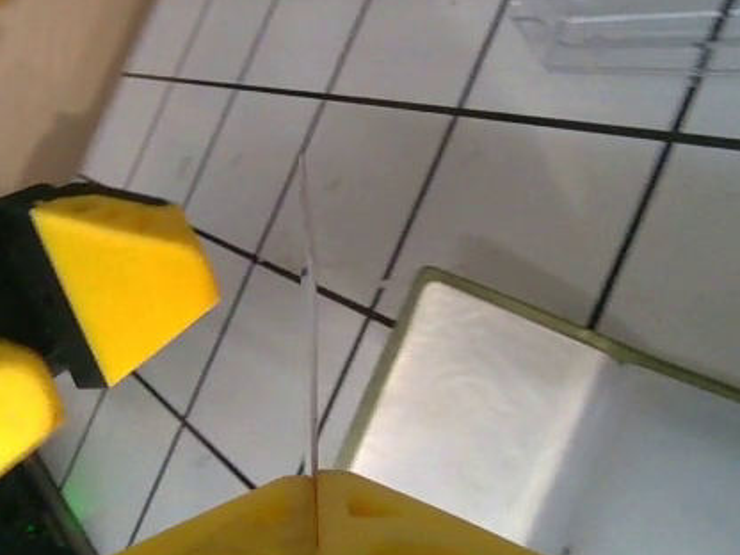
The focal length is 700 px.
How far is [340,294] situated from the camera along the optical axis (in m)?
0.337

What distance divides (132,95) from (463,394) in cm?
46.0

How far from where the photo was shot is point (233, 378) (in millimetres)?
372

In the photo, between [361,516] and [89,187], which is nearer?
[361,516]

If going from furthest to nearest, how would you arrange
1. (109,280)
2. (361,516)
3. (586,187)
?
(586,187) > (109,280) > (361,516)

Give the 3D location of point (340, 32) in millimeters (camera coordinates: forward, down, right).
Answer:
(403, -142, -17)

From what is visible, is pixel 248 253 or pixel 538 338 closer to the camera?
pixel 538 338

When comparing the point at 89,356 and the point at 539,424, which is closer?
the point at 89,356

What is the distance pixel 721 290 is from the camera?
0.226 metres

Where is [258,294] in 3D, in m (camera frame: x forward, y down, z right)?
(0.380, 0.009, -0.061)

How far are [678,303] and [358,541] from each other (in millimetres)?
190

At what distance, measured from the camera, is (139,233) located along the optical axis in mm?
177

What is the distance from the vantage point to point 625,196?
25.7 centimetres

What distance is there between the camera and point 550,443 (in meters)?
0.234

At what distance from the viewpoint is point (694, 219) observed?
23.8 cm

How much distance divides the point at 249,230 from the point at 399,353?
190mm

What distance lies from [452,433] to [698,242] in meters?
0.100

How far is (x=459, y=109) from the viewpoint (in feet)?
1.058

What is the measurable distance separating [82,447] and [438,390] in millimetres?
317

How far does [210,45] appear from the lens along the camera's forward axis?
1.674ft

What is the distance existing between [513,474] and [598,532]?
0.030 m

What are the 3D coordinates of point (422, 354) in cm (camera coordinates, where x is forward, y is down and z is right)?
(23.7, 2.5, 1.7)

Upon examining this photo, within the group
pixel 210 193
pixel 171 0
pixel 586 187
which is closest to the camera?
pixel 586 187
